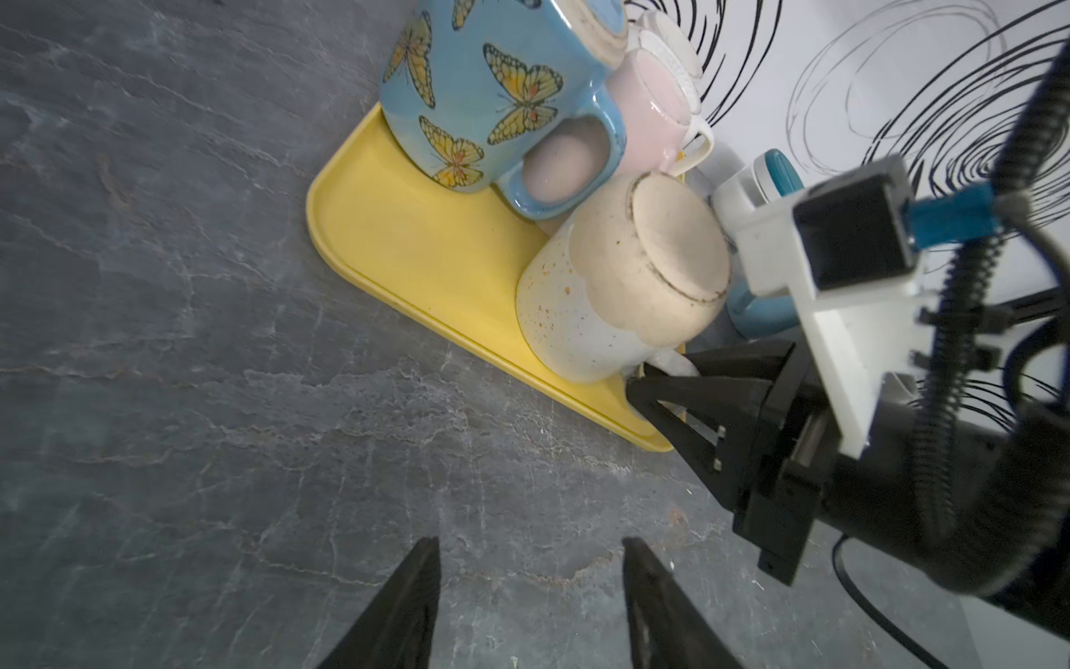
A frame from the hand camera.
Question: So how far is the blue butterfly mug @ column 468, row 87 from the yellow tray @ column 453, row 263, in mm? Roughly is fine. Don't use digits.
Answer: eighty-four millimetres

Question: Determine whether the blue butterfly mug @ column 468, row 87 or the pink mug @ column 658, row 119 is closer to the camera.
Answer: the blue butterfly mug

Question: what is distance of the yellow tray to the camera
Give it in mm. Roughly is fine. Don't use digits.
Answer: two hundred nineteen millimetres

